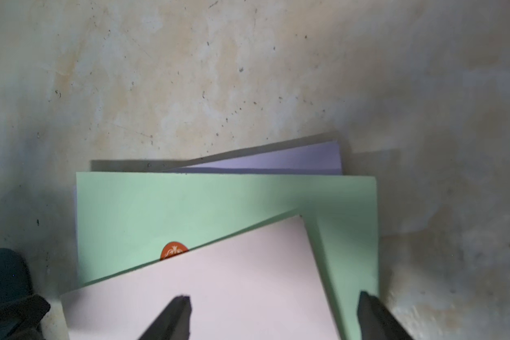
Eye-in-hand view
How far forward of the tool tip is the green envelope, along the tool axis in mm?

83 millimeters

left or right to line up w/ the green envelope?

left

